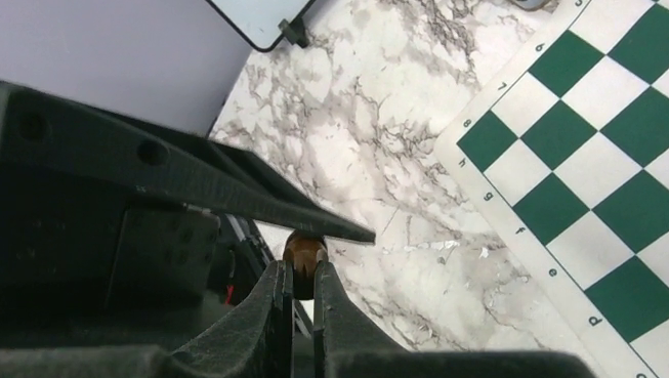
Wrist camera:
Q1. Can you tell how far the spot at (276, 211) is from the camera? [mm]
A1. 149

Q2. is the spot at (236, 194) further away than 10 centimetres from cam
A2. yes

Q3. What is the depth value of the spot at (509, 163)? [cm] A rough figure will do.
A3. 33

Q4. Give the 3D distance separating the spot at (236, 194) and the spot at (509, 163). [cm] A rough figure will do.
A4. 25

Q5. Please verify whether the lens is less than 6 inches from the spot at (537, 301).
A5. no

